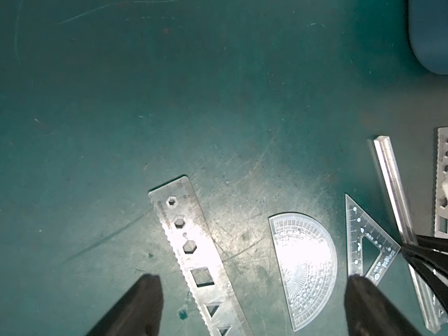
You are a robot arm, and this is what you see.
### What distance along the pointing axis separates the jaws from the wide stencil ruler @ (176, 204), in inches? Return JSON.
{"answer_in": 4.0}

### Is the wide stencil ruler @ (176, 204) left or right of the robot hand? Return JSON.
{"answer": "left"}

